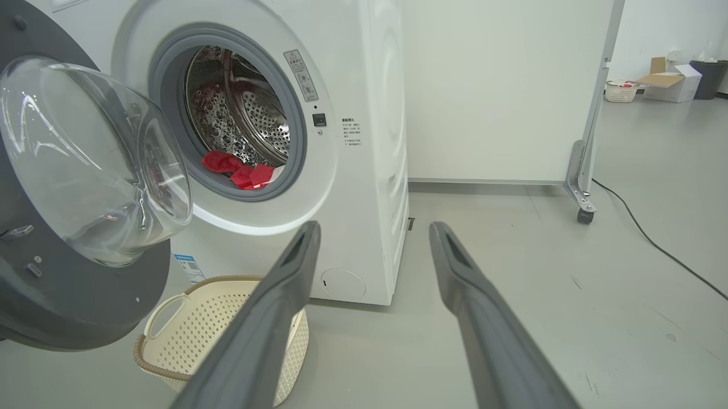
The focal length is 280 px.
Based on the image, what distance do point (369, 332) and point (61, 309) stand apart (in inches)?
19.10

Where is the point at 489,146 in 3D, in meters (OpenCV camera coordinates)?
(0.432, -0.280, 0.954)

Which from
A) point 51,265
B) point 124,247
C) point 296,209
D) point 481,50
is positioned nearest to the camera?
point 51,265

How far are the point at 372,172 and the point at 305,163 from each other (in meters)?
0.117

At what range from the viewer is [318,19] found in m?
0.370

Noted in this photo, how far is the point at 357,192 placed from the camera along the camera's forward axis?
46.7 centimetres

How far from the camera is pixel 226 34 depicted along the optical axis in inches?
15.38

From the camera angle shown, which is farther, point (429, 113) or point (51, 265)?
point (429, 113)

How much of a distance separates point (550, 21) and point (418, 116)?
1.386 feet

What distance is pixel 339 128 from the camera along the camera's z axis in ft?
1.383

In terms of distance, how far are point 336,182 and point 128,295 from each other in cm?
32.6

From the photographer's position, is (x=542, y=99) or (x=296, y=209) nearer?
(x=296, y=209)

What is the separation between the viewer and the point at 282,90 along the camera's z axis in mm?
418

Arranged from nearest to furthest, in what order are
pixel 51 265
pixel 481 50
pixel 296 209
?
pixel 51 265 → pixel 296 209 → pixel 481 50

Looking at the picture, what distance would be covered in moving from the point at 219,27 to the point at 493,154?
2.855ft

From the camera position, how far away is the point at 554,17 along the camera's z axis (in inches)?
27.16

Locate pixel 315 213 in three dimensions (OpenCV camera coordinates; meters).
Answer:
(-0.088, -0.026, 0.510)

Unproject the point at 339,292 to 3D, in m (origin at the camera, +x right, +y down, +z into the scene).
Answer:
(-0.053, 0.141, 0.611)

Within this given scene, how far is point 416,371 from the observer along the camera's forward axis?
49.6 cm

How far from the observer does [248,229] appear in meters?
0.579

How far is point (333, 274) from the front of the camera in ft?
1.907

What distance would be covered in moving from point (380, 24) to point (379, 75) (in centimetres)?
8.6
